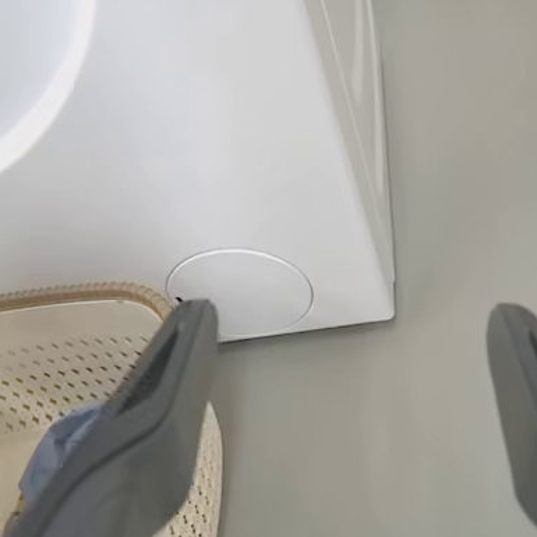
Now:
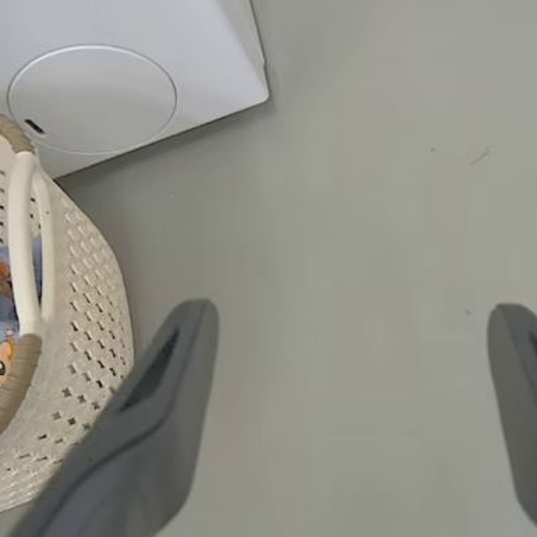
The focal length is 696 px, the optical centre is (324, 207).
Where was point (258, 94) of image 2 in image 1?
[385, 311]
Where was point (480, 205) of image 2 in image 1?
out of view
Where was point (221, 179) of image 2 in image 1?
[332, 382]
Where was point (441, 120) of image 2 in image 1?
out of view
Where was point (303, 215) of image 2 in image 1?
[404, 438]
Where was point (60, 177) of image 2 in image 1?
hidden
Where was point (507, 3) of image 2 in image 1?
out of view
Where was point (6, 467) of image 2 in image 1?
out of view
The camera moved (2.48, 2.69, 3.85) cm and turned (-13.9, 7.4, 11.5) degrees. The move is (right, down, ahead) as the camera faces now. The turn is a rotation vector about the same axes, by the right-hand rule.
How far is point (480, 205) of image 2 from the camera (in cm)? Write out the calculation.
Match in image 1: out of view, so can't triangulate
Estimated depth ≈ 43.9 cm
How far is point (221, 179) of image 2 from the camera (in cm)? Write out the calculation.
Match in image 1: (332, 382)
Lens distortion: small
Corrected for the turn = (332, 382) rotated by (13.9, -7.4, -11.5) degrees = (260, 215)
Parallax in x = 260 − 221 = 39 px
Pixels from centre = 260 − 324 = -64 px
Depth = (focal length × move right − pixels from centre × move ahead) ÷ parallax = (696 × 2.48 − (-64) × 3.85) ÷ 39 = (1726.08 − (-246.4)) ÷ 39 = 1972.48 ÷ 39 = 50.6 cm
